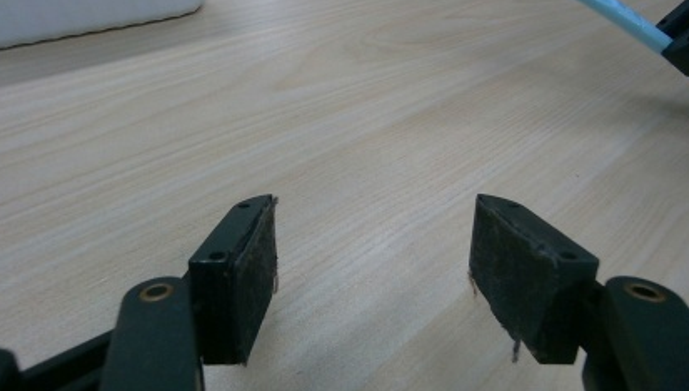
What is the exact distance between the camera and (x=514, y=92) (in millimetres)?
213

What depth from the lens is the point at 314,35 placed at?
22.8 centimetres

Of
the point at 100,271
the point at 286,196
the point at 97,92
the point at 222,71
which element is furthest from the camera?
the point at 222,71

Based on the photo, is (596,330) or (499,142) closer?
(596,330)

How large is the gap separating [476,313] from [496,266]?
0.136ft

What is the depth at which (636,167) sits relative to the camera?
0.590ft

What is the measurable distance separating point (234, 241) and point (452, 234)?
0.094 m

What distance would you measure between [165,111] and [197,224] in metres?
0.069

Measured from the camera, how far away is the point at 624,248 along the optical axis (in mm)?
146

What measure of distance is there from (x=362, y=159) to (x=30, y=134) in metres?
0.139

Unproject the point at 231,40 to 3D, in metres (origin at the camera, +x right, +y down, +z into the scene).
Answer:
(-0.067, -0.092, 0.214)

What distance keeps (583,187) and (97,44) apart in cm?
25.9

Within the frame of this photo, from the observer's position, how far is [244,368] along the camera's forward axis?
0.102 metres

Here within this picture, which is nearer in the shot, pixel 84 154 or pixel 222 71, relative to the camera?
pixel 84 154

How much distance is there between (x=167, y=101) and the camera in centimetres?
17.2

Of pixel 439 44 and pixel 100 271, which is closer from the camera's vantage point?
pixel 100 271

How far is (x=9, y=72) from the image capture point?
17.2 centimetres

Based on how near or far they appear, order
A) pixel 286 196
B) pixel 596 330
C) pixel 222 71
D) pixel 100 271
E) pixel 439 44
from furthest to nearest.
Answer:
pixel 439 44
pixel 222 71
pixel 286 196
pixel 100 271
pixel 596 330

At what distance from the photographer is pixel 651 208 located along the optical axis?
0.163 meters

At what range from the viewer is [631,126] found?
0.672 feet

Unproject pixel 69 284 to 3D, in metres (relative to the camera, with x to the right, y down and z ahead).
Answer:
(-0.085, 0.028, 0.111)

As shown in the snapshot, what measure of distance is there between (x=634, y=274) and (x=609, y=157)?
7.1 centimetres

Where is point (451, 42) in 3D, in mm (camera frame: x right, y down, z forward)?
(72, -104, 244)
